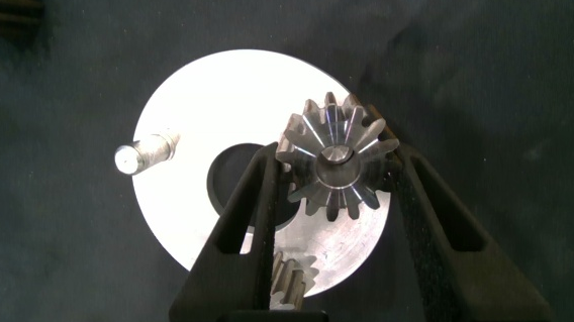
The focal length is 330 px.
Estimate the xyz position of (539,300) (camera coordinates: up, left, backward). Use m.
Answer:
(-0.028, -0.050, -0.062)

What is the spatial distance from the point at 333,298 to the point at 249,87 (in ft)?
0.416

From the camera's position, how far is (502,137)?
0.142 meters

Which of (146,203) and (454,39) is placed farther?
(146,203)

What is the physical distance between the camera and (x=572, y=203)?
143 millimetres

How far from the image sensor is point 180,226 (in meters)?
0.184

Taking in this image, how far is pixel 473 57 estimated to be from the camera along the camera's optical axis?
13.5 centimetres

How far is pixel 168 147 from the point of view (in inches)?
6.56

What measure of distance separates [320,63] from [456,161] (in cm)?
7.8

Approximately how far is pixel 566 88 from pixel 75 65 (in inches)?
9.20

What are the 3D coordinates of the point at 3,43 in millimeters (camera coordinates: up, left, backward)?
(62, 150, -184)

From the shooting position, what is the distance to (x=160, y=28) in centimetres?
16.2

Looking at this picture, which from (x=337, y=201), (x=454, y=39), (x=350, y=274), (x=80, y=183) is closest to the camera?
(x=337, y=201)

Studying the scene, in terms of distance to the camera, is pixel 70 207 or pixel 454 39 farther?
pixel 70 207

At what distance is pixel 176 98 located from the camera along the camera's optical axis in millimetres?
160

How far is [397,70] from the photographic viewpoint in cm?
14.3

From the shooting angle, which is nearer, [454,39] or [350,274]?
[454,39]

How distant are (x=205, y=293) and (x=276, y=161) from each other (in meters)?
0.052

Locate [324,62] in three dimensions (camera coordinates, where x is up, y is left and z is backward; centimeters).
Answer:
(4.5, -1.7, -14.8)

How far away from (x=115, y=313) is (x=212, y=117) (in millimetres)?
166

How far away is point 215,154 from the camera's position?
166mm

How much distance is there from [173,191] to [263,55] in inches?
3.42

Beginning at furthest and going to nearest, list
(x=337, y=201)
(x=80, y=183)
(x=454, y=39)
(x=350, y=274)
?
1. (x=80, y=183)
2. (x=350, y=274)
3. (x=454, y=39)
4. (x=337, y=201)
